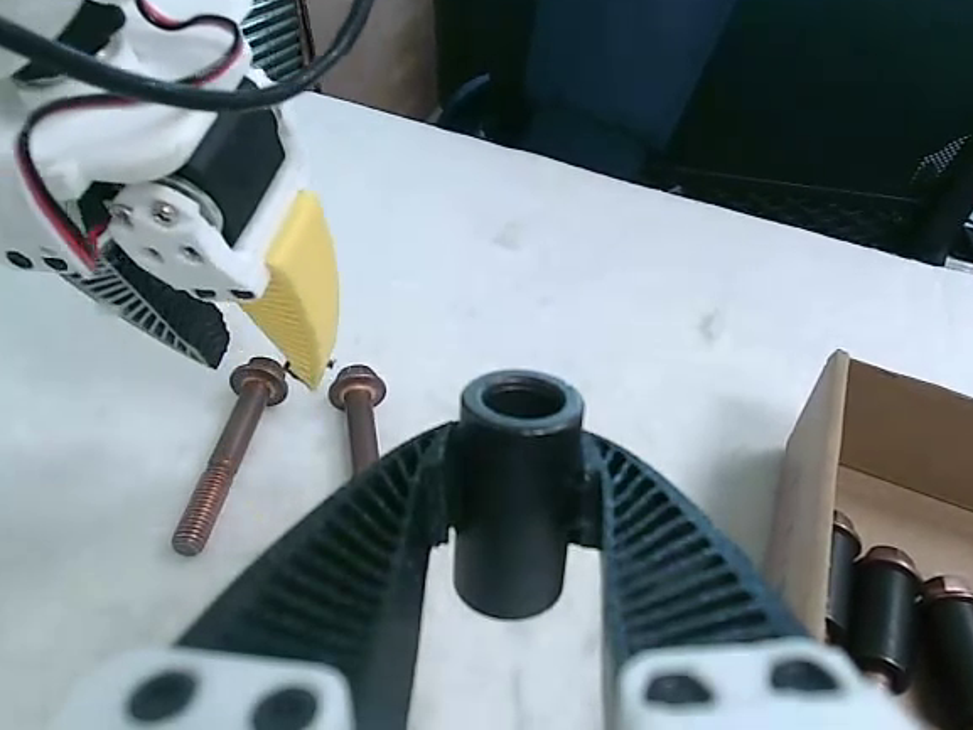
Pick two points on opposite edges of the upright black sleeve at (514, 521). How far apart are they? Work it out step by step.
Physical size ≈ 4.4 cm
Edge pixels: (509, 619), (522, 372)
Apparent size = √((522 - 509)² + (619 - 372)²) = 247 px
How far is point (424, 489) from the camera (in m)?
0.115
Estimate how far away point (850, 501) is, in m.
0.284
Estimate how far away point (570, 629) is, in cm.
22.8
